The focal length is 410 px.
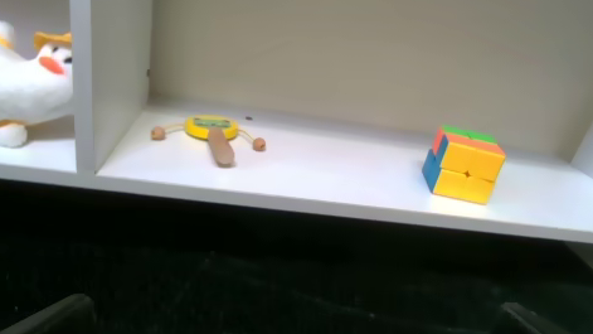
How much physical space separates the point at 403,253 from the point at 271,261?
0.480 feet

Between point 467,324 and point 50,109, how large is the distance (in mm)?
388

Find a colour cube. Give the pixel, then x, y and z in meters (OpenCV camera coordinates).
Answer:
[466,161], at (0.149, -0.004, 0.362)

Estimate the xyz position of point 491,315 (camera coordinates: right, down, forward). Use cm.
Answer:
(17.8, 13.5, 37.1)

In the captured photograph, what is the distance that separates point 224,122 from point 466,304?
28.8 centimetres

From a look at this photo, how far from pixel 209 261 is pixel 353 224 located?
17.7 centimetres

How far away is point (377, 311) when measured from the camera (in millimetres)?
351

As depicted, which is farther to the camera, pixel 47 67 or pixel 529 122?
pixel 529 122

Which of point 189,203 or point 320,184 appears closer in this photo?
point 320,184

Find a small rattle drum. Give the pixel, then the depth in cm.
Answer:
(214, 138), 38.1 cm

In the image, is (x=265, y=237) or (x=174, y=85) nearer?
(x=265, y=237)

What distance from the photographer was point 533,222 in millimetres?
365

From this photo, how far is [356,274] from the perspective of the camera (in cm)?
39.3

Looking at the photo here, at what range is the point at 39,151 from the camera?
31.8 cm

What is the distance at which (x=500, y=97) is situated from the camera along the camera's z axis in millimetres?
522

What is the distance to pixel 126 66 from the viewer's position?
357 millimetres

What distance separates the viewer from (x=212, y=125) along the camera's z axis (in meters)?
0.40

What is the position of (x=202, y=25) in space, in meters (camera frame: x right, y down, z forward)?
(-0.104, -0.156, 0.459)

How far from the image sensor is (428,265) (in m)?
0.43
